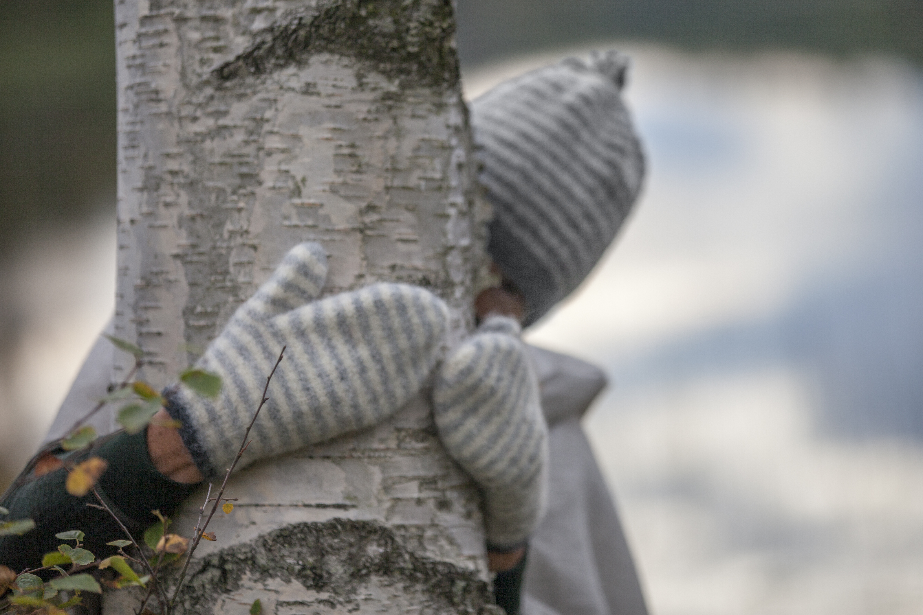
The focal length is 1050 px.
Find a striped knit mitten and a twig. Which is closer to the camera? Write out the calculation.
Striped knit mitten: pixel (316, 365), depth ≈ 78.4 cm
Twig: pixel (223, 484), depth ≈ 66.6 cm
Comparison: 66.6 < 78.4
Closer to the camera: twig
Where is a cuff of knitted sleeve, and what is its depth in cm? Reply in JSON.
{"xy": [138, 479], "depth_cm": 77.5}
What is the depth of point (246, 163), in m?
0.806
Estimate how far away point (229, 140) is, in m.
0.806
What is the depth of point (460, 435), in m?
0.831
